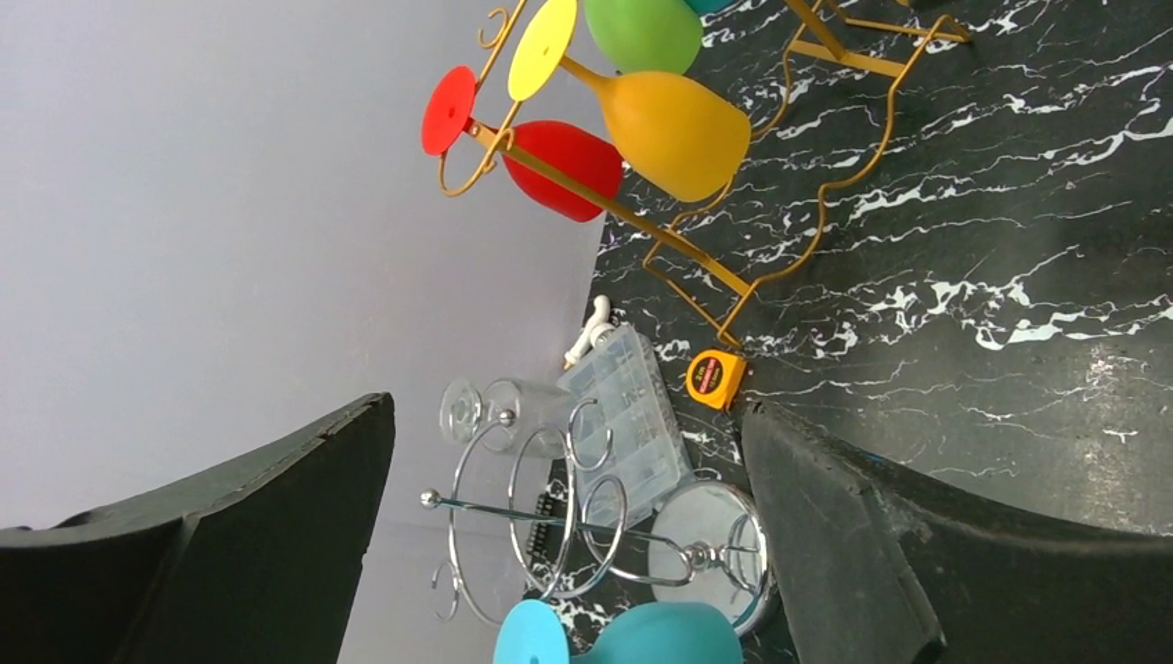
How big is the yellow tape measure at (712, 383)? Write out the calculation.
Real span ≈ 5.6 cm
Edges: (706, 404), (723, 351)
Apparent span = √((723 − 706)² + (404 − 351)²) = 56 px
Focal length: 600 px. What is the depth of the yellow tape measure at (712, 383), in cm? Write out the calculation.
Distance from the camera = focal length × real span / apparent span = 600 × 5.6 / 56 = 60.0 cm
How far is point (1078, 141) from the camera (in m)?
0.44
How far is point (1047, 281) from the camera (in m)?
0.43
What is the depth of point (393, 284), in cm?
68.3
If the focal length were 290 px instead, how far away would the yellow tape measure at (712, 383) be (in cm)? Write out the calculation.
Distance from the camera = focal length × real span / apparent span = 290 × 5.6 / 56 = 29.0 cm
